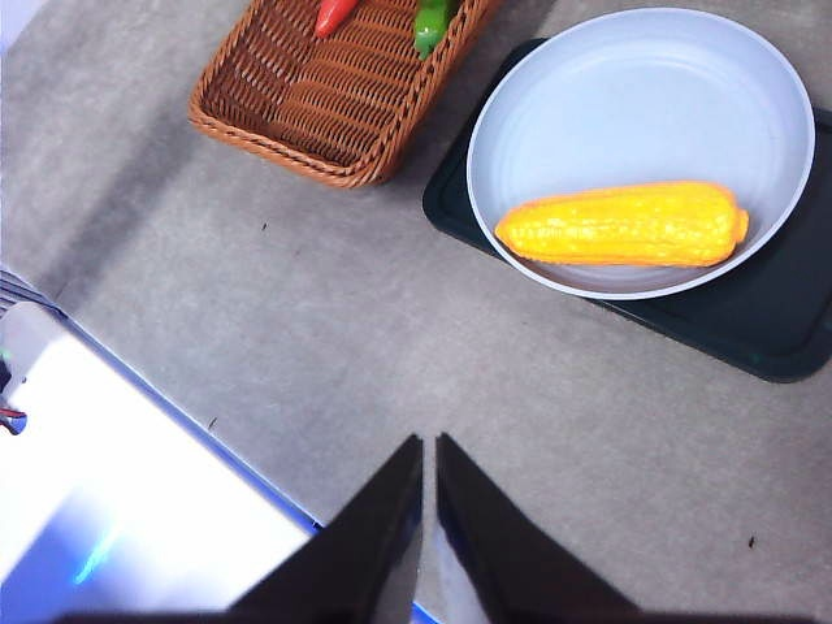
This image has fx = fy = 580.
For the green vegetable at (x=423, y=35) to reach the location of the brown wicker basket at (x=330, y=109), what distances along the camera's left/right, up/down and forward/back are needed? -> Left by 7.4 centimeters, down by 3.4 centimeters and forward by 5.3 centimeters
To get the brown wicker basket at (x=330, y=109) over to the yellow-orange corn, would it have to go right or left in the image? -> Right
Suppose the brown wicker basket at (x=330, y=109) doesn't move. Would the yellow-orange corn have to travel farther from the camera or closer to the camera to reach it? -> Farther
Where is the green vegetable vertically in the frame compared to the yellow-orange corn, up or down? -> Up
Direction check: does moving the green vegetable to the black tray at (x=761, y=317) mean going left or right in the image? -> Right
